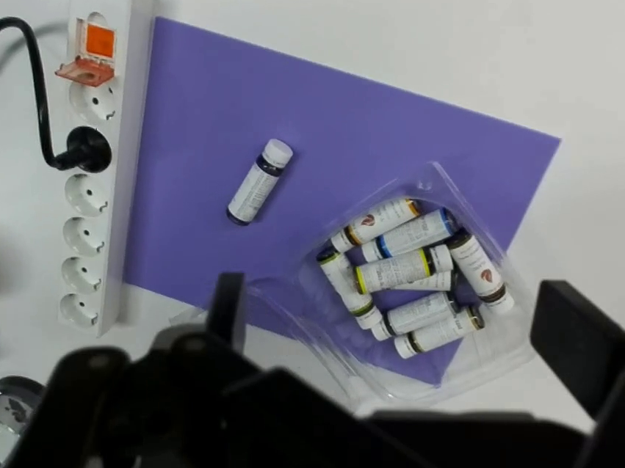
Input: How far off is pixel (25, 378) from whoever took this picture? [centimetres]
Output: Around 62.7 cm.
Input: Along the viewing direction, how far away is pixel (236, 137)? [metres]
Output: Roughly 0.456 m from the viewpoint.
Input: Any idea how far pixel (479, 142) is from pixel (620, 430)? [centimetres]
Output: Straight line: 36.8 cm.
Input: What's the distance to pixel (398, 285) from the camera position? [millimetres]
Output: Somewhere near 454 mm.
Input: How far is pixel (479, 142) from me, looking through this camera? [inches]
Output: Estimated at 16.9 in.
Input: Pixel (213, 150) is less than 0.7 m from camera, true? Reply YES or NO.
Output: YES.
